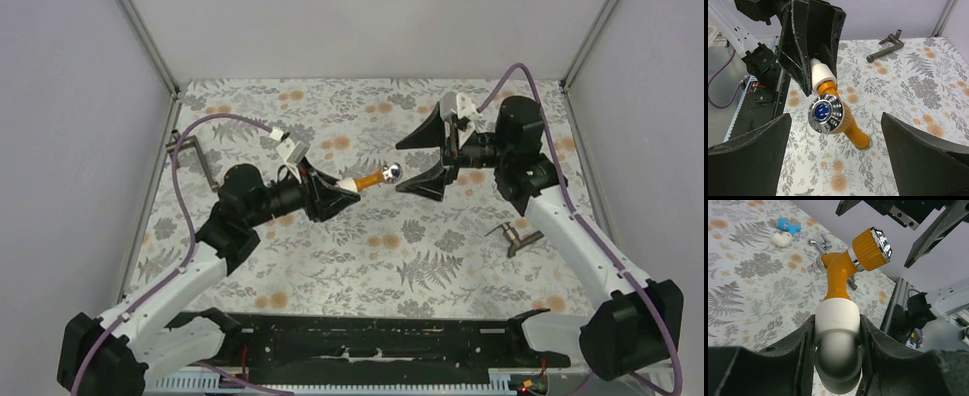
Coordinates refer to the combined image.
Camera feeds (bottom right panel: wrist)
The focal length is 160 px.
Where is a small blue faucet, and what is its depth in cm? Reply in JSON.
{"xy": [787, 225], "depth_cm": 56.7}
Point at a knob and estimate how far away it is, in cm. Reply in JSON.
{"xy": [879, 240], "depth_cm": 14.2}
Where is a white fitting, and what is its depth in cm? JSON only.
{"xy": [782, 238], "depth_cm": 50.6}
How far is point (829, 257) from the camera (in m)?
0.187
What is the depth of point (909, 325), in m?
0.512
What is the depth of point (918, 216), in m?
0.213
